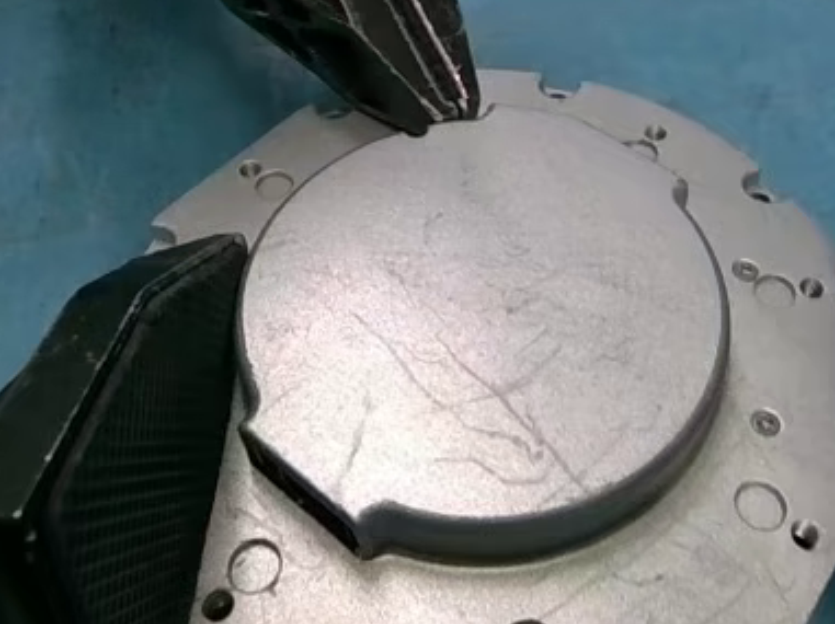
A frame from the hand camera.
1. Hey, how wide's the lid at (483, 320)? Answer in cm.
Roughly 5.0 centimeters.
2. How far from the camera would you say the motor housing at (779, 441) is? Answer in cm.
8.7 centimeters, roughly.
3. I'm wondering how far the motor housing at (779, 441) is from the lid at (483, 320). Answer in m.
It comes to 0.032 meters.
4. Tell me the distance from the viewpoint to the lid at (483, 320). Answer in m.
0.091 meters, roughly.
